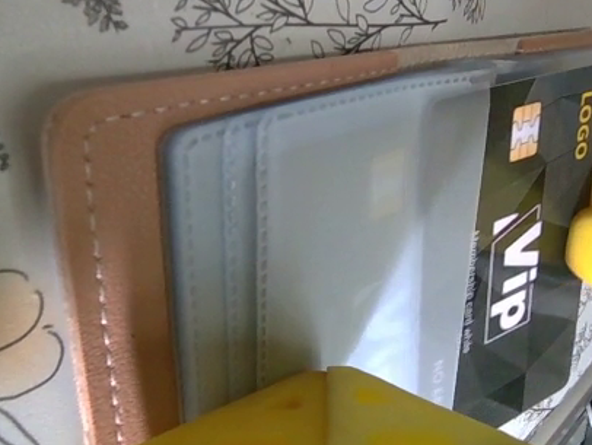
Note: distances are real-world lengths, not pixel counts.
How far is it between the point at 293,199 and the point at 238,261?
1.2cm

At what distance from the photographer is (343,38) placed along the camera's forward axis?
0.291 ft

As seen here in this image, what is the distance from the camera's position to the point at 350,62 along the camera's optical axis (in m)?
0.084

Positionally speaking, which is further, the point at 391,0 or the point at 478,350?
the point at 478,350

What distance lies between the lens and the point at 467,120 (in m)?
0.098

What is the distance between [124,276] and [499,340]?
0.091 m

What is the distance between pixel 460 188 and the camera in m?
0.103

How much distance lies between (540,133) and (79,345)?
3.71 inches

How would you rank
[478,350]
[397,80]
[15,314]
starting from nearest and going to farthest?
[15,314], [397,80], [478,350]

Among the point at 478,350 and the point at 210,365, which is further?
the point at 478,350

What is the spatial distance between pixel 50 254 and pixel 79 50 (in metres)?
0.023

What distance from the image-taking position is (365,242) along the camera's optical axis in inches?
3.60

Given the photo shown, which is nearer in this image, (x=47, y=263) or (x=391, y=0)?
(x=47, y=263)

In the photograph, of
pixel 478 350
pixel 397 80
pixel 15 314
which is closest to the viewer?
pixel 15 314

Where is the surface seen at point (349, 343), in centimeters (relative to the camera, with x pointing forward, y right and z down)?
(9.7, 0.9, 2.0)

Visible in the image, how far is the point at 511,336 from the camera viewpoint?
0.427 ft

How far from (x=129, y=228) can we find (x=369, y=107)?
0.039 meters

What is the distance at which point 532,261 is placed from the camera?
0.415ft

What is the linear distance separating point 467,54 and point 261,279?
64 millimetres

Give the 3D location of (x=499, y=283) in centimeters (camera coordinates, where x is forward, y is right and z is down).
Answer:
(12.1, 4.4, 1.3)

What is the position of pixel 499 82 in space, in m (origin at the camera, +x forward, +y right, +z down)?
(0.102, 0.037, -0.026)

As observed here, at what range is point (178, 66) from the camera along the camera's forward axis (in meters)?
0.070

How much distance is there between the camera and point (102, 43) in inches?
2.47
